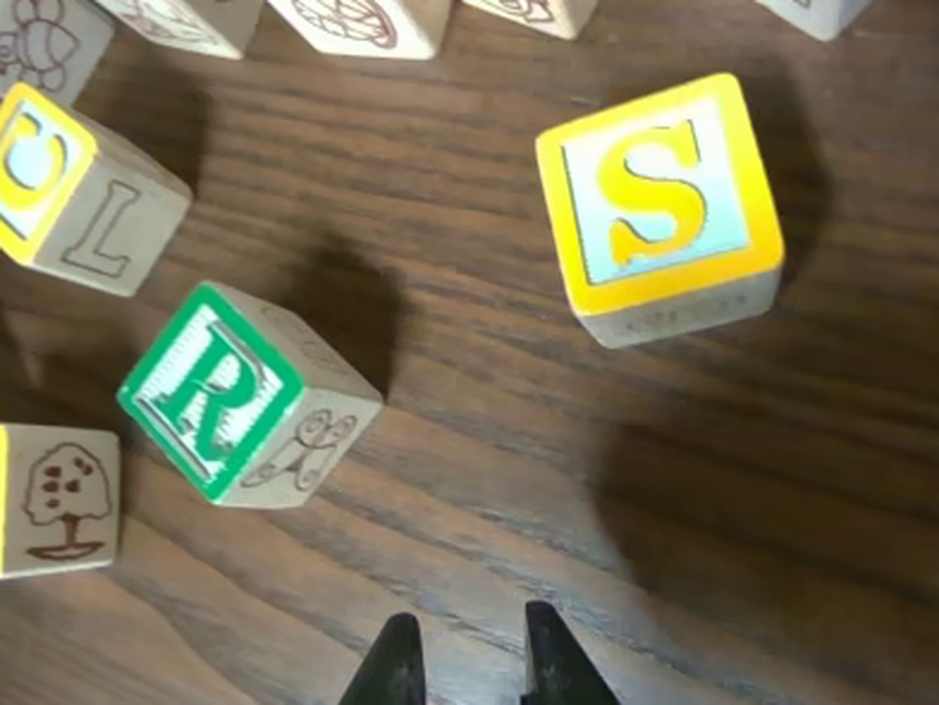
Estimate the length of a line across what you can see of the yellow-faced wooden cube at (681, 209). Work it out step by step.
True span ~ 3.0 cm
Edge pixels: (559, 242), (769, 186)
Apparent span = sqrt((769 - 559)**2 + (242 - 186)**2) = 217 px
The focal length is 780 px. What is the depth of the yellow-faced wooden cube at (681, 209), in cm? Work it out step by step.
Distance = focal length * true span / apparent span = 780 * 3.0 / 217 = 10.8 cm
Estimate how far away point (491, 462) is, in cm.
14.6
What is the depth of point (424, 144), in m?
0.159
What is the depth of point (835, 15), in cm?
12.7
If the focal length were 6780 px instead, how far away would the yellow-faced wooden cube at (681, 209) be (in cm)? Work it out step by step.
Distance = focal length * true span / apparent span = 6780 * 3.0 / 217 = 93.7 cm
